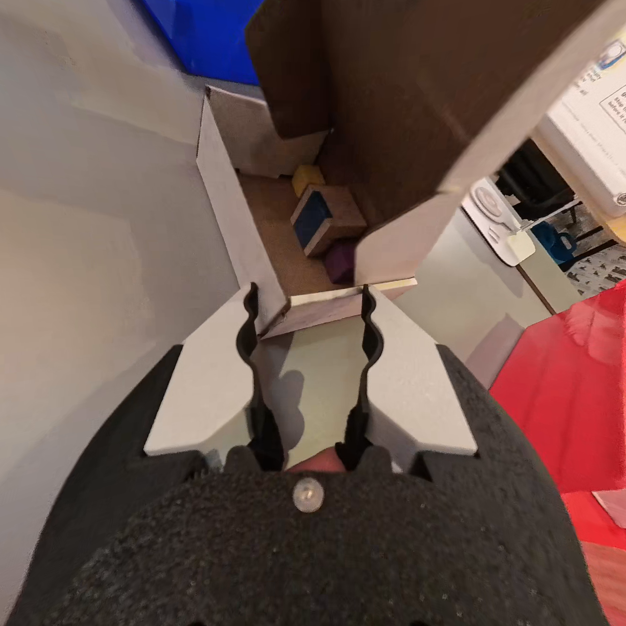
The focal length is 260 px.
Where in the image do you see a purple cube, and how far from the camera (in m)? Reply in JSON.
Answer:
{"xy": [340, 264], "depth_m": 0.204}

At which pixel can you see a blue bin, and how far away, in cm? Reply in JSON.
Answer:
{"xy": [210, 34], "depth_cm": 22.5}

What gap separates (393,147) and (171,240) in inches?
5.62

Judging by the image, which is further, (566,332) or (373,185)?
(566,332)

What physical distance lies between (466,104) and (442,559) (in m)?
0.113

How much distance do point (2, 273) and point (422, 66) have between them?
201 millimetres

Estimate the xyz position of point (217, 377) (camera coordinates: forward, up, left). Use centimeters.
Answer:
(7.9, -1.9, 2.9)

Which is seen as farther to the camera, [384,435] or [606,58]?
[606,58]

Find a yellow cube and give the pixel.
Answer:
[306,179]

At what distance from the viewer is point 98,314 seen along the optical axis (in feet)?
0.448

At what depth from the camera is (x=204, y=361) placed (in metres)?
0.085

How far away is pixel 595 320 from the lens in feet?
0.758

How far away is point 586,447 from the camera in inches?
5.02

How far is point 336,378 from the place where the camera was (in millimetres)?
185

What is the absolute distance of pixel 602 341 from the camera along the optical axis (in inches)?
7.67

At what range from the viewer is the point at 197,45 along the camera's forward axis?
228 millimetres

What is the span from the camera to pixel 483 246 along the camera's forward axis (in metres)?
0.390

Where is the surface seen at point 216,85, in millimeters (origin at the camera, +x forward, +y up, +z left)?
(259, 225, 95)

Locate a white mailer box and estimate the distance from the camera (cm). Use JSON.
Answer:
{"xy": [233, 216], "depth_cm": 16.1}

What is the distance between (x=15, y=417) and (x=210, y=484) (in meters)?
0.118

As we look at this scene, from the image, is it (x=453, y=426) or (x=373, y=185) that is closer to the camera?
(x=453, y=426)
